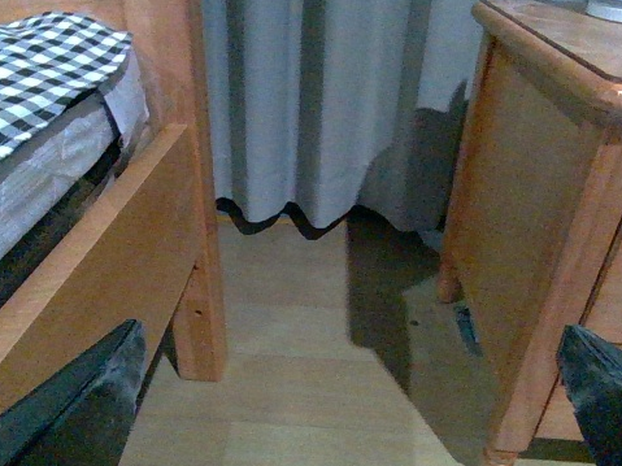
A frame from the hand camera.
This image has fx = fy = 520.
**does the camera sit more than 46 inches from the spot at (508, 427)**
No.

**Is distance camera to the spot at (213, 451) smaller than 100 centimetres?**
Yes.

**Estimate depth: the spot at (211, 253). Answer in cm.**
60.0 centimetres.

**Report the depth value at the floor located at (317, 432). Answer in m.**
0.666 metres.

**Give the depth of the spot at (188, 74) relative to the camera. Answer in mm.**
478 millimetres.

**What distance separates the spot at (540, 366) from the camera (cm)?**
49.6 centimetres.

